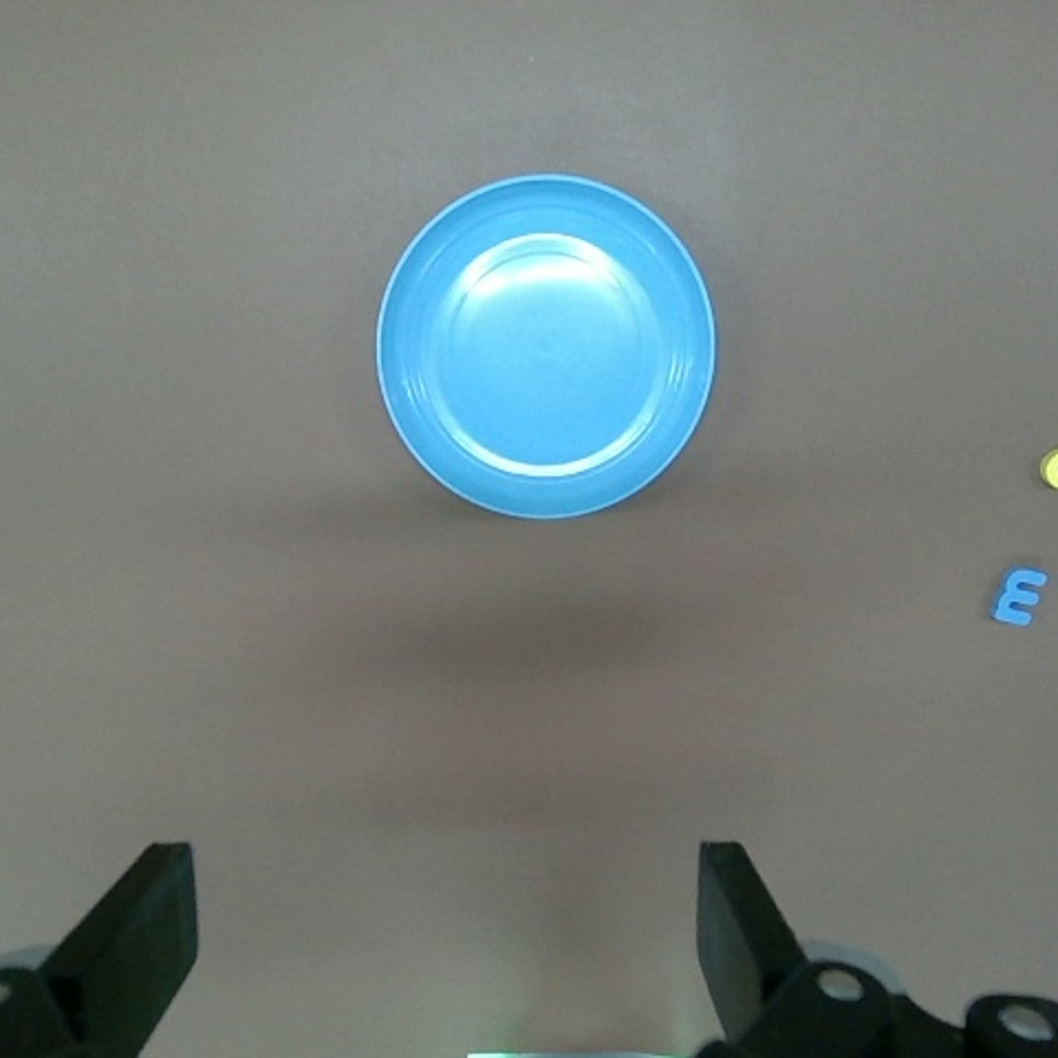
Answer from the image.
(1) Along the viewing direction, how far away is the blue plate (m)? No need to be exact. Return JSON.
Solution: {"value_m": 0.51}
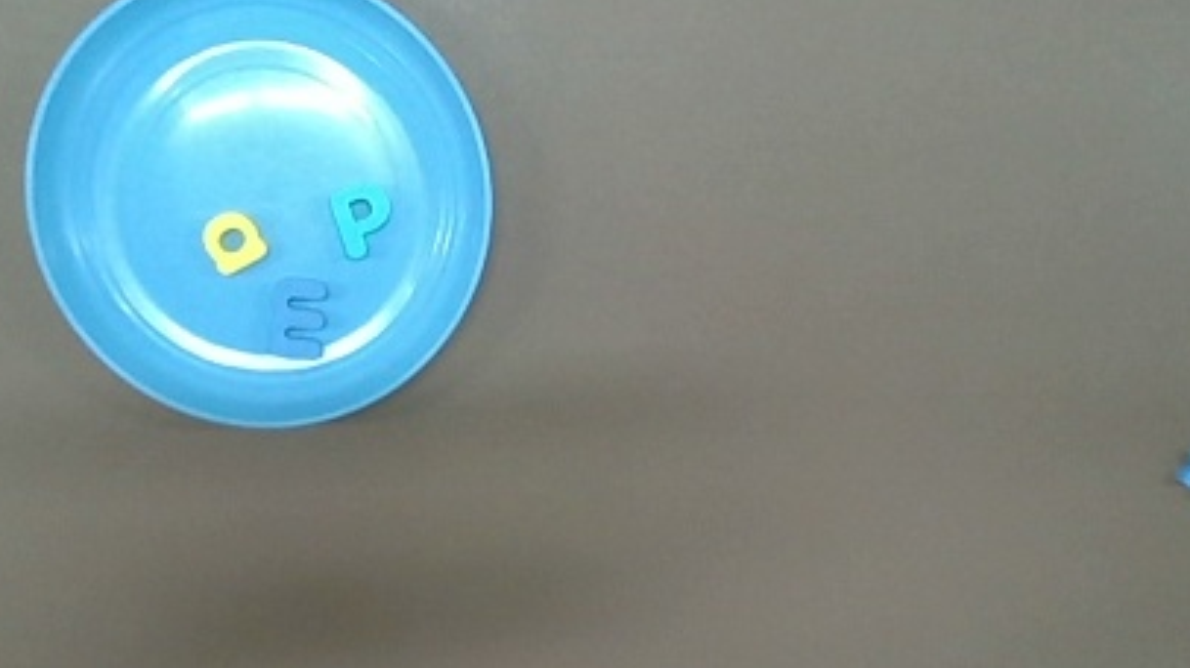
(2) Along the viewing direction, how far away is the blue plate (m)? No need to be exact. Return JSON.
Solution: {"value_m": 0.50}
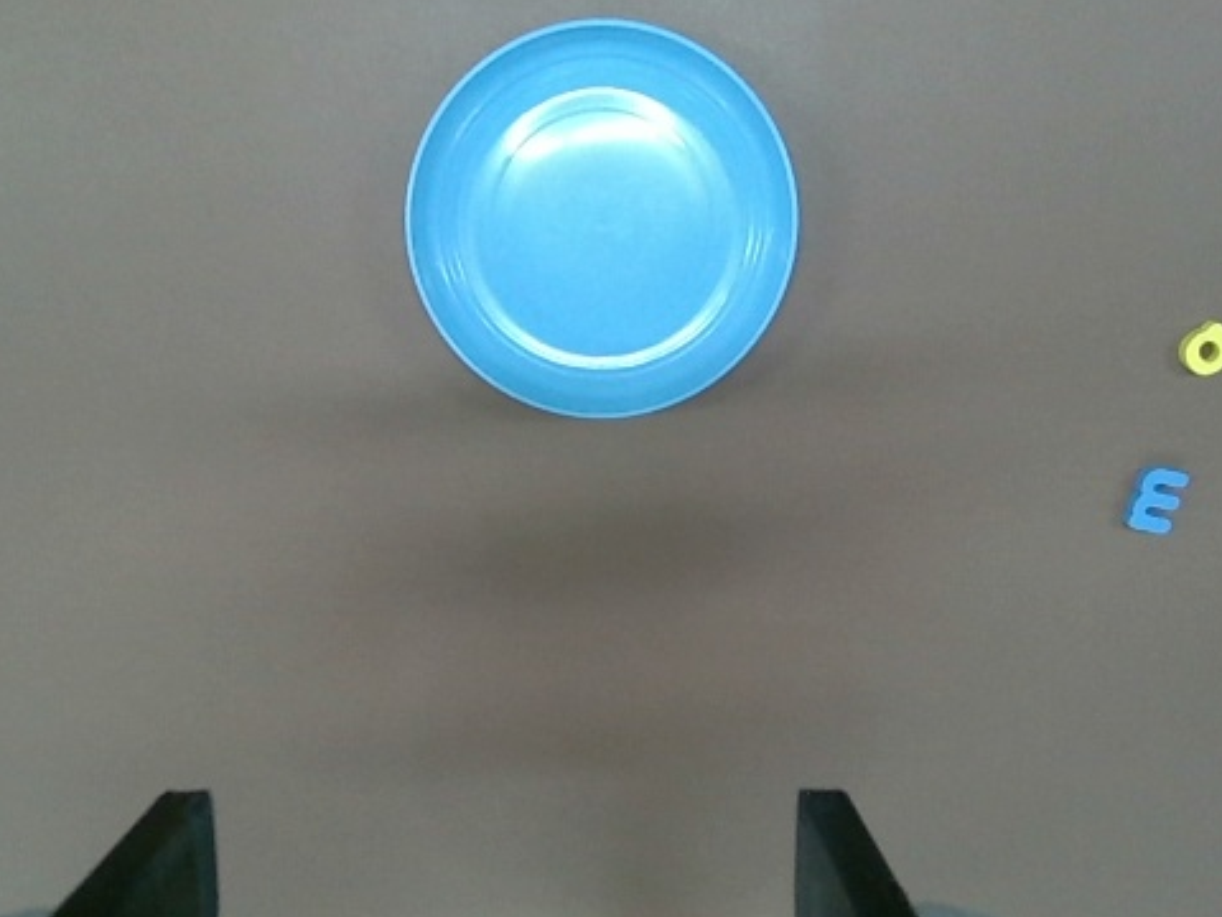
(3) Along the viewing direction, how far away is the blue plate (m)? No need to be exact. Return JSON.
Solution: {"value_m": 0.51}
